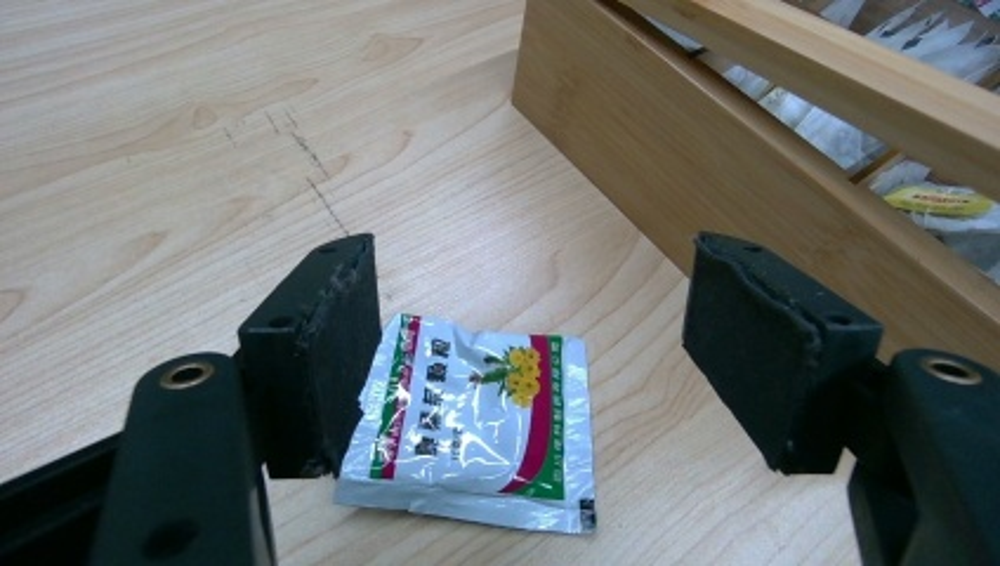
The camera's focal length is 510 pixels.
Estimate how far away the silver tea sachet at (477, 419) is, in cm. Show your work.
True size ≈ 6.2 cm
Edges: (464, 519), (490, 332)
Size in pixels = sqrt((490 - 464)^2 + (519 - 332)^2) = 189 px
Depth = focal length * true size / size in pixels = 510 * 6.2 / 189 = 16.7 cm
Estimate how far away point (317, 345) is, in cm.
7.5
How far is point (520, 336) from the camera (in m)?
0.189
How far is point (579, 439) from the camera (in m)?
0.177
